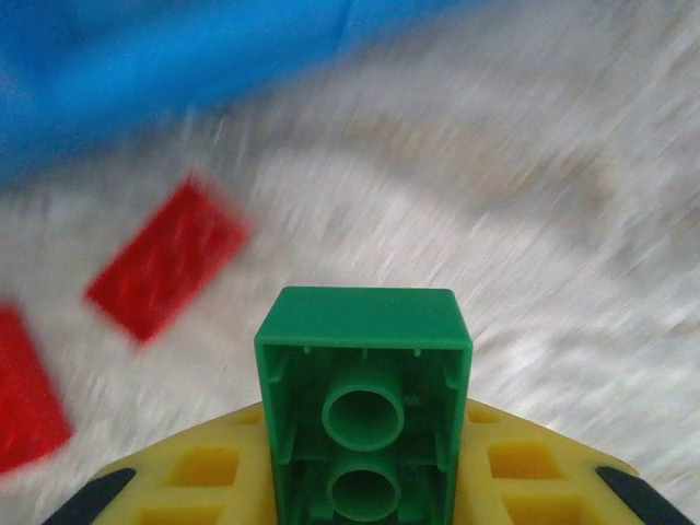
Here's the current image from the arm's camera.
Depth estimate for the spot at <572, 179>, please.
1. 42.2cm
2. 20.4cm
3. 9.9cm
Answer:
2
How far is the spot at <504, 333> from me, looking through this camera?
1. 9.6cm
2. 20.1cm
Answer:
2
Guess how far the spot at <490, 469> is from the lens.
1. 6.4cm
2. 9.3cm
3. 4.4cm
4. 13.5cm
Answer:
1
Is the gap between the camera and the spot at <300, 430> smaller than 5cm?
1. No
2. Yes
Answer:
1
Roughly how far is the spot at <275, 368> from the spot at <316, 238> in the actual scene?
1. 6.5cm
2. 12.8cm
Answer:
2
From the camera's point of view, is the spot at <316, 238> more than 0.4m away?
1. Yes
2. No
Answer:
2
